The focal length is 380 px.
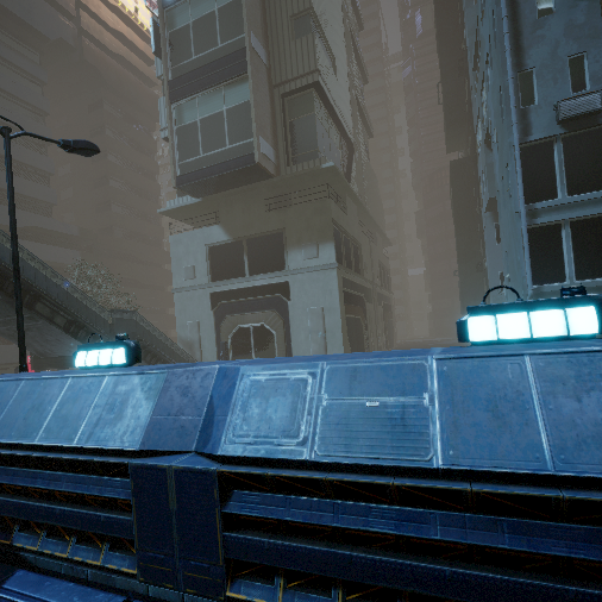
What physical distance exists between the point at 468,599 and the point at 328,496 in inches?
43.1

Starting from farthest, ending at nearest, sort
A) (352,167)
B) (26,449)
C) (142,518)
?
(352,167) > (26,449) > (142,518)

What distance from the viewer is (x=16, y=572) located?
392 cm

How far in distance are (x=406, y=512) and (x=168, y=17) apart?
30.8 metres

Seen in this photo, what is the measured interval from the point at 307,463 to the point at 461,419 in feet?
3.99

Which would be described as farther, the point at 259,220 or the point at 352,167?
the point at 352,167

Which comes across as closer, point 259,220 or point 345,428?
point 345,428

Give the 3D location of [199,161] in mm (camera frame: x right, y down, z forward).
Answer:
(-6245, -8419, 23607)

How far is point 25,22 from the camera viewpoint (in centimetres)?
3571

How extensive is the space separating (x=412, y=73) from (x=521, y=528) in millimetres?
82403

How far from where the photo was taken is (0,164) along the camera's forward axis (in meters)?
32.7

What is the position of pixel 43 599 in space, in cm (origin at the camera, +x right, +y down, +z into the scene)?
(-260, 301, 346)

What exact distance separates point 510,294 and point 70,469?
1781 cm

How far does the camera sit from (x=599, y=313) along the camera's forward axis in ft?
12.1

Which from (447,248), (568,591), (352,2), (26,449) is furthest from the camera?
(447,248)

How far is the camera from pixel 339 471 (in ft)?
9.58

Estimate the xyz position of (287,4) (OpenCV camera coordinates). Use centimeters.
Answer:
(-93, -1811, 2499)

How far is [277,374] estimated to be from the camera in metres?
3.64

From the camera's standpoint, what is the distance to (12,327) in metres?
15.4

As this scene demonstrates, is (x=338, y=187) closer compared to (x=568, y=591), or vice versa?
(x=568, y=591)

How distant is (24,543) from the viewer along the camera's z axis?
403 centimetres

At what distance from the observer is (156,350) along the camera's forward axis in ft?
60.0

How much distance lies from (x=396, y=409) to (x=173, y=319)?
50.2 meters
